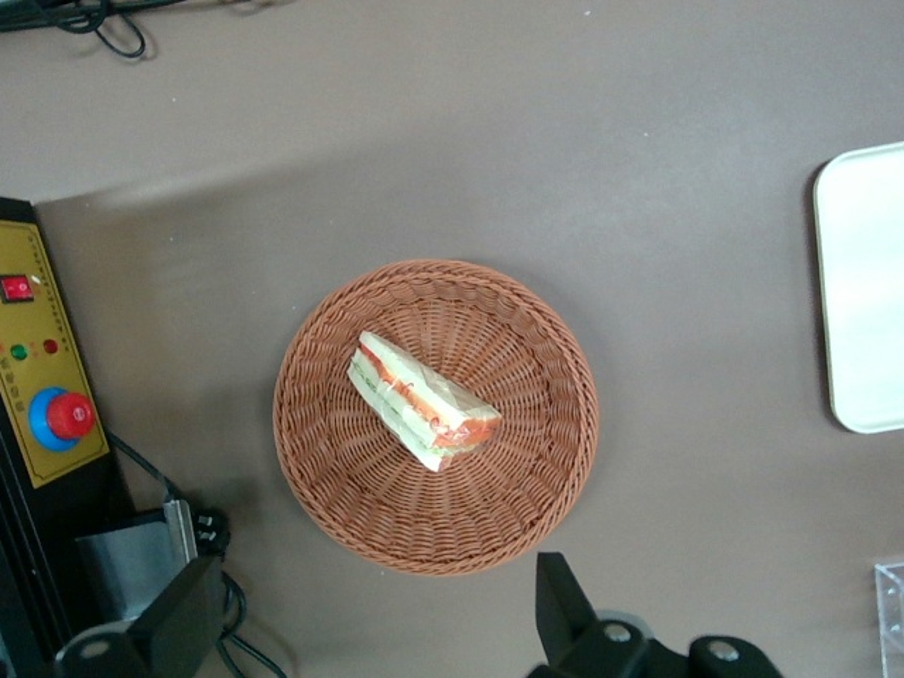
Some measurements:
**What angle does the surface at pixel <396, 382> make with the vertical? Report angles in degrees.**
52

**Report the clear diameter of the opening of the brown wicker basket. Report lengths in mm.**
272

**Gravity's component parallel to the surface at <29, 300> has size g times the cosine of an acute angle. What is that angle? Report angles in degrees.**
2

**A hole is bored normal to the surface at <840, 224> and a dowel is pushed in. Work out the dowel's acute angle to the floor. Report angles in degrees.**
78

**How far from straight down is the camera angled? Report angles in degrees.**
7

